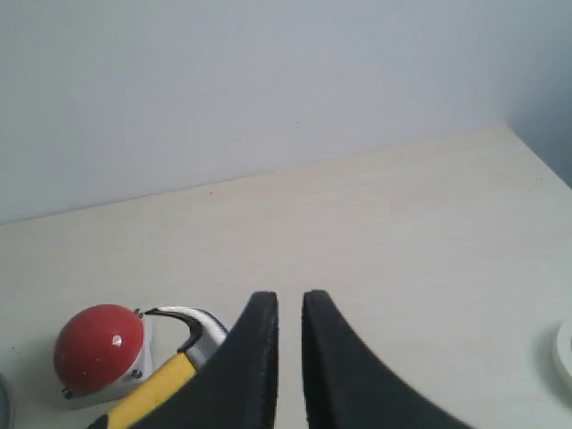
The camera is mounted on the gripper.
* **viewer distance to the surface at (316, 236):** 60 cm.
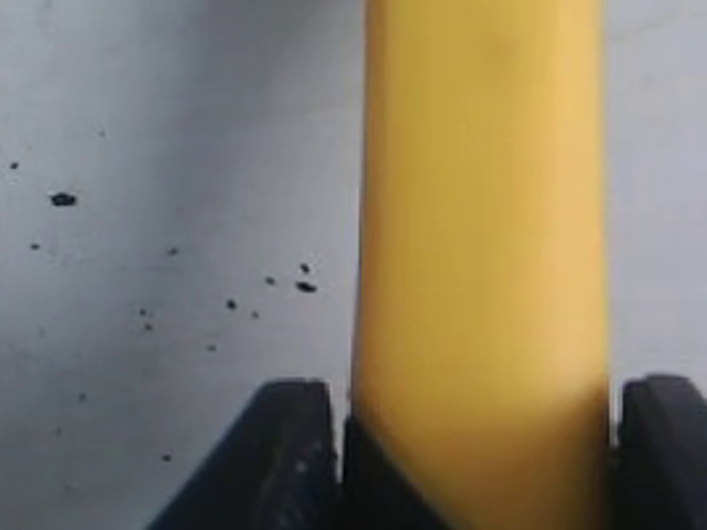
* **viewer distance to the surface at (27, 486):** 19 cm.
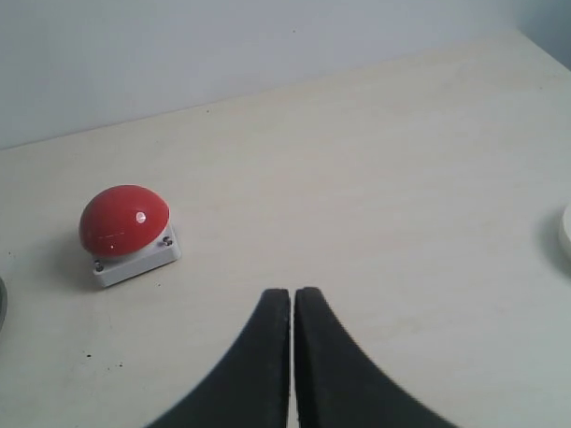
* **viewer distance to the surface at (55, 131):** 70 cm.
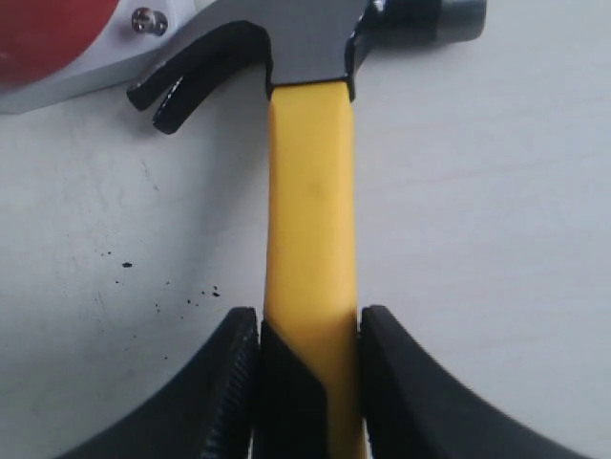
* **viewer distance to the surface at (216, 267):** 17 cm.
